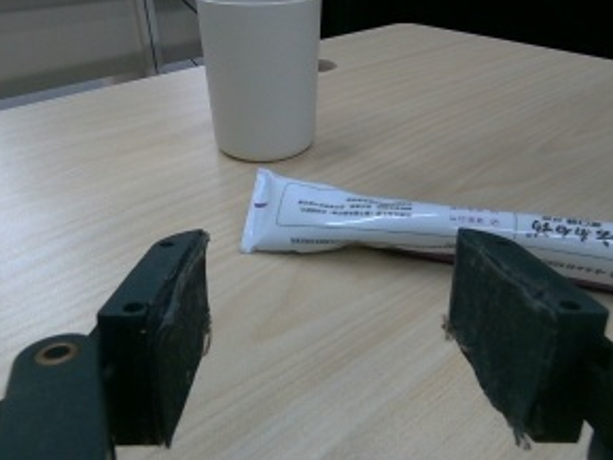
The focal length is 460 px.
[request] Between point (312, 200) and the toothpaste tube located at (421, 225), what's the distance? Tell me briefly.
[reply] About 2.0 inches apart.
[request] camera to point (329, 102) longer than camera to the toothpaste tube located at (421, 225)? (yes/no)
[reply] Yes
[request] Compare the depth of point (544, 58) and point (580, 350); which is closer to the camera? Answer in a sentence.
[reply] Point (580, 350) is the nearer one.
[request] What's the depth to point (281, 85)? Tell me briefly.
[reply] Somewhere near 10.7 inches.
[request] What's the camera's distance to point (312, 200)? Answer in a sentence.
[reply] It's about 8.6 inches away.
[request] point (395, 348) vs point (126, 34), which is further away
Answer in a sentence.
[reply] Point (126, 34) sits farther back.
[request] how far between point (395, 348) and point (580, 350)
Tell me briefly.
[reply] Just about 4.4 inches.
